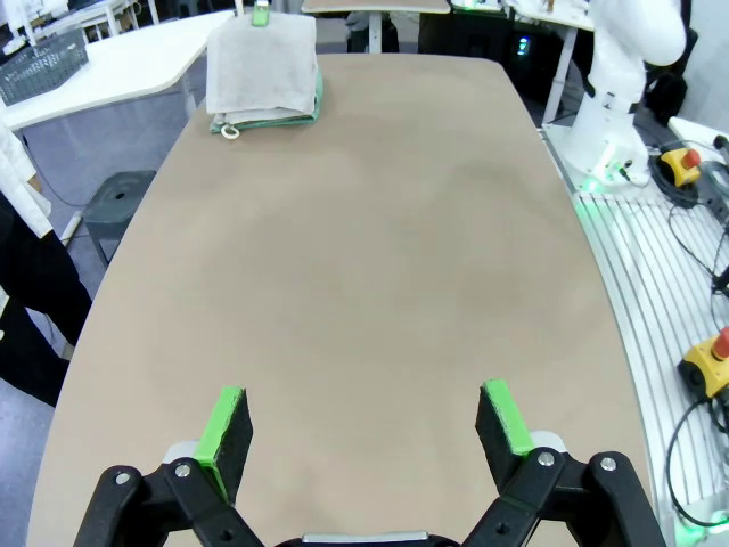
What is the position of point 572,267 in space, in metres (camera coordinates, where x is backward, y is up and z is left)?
(-0.440, 0.015, -0.243)

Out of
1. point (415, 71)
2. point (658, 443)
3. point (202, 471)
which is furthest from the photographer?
point (415, 71)

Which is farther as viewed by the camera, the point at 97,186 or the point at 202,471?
the point at 97,186

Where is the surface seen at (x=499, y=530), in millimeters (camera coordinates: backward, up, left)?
(-72, -52, -28)

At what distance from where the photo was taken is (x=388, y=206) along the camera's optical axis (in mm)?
500

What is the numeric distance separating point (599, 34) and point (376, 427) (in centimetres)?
75.9

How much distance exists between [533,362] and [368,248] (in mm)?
214

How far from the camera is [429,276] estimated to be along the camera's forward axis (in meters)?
0.435

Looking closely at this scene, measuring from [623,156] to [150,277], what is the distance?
847 mm

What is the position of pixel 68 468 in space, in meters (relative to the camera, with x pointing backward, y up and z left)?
(-0.300, -0.184, 0.287)

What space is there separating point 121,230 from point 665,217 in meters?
1.523

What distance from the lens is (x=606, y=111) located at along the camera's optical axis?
2.079 feet

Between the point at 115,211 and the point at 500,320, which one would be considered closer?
the point at 500,320

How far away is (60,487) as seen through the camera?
0.287 meters

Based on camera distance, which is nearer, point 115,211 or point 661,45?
point 661,45

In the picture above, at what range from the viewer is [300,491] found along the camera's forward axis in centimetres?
30.5

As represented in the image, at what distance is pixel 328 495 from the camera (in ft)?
0.993

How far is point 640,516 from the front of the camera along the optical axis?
6.5 centimetres

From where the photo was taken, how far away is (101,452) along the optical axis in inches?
12.39

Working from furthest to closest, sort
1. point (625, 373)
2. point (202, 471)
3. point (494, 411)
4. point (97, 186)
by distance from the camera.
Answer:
point (97, 186) > point (625, 373) > point (494, 411) > point (202, 471)

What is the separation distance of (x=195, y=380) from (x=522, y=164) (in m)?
0.508

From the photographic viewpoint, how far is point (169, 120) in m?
2.385

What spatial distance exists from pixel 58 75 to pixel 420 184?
1.189 m
